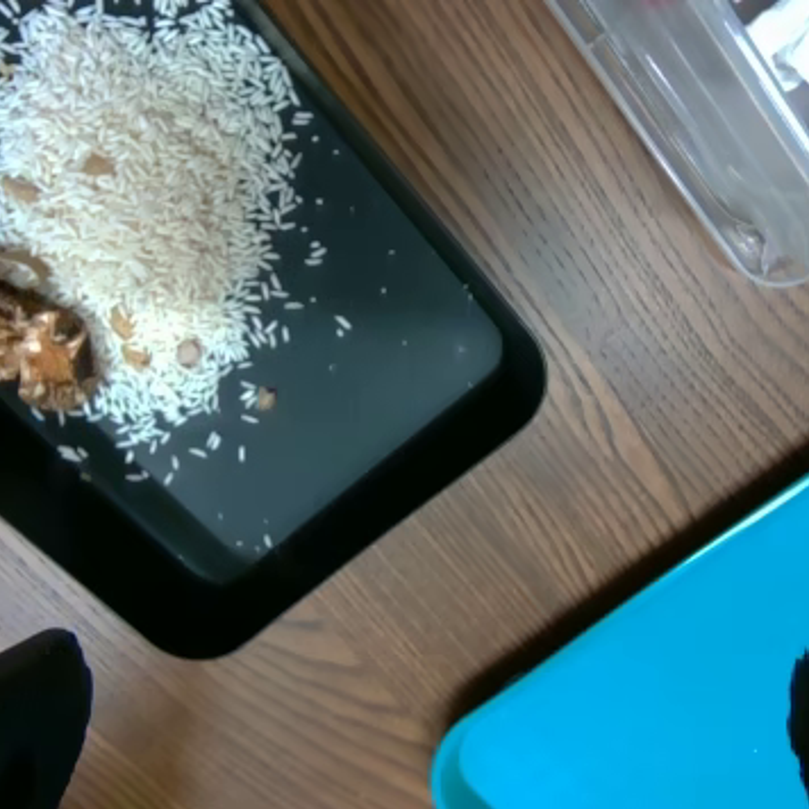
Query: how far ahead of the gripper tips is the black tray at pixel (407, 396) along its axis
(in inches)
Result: 7.8 inches.
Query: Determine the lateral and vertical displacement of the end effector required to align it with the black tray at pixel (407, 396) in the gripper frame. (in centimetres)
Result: 1.5 centimetres to the left, then 5.2 centimetres down.
